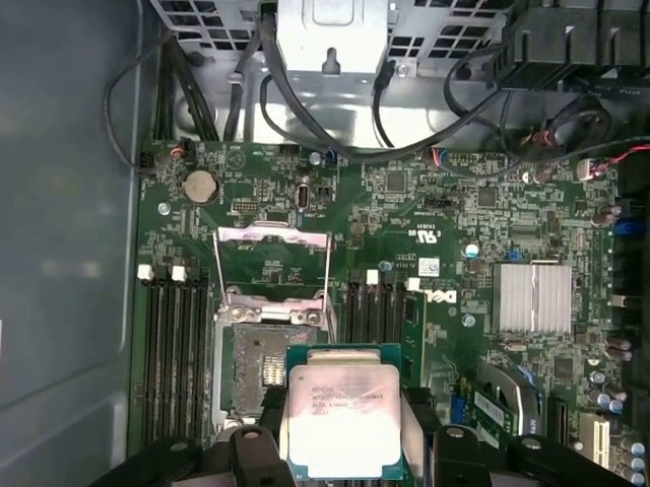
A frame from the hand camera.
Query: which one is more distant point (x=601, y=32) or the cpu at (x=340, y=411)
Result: point (x=601, y=32)
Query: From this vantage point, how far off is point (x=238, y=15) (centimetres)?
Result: 22.5
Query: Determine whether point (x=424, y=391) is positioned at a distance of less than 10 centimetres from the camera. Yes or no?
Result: no
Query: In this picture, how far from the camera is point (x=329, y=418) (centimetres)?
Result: 15.4
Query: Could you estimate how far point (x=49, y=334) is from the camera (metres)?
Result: 0.179
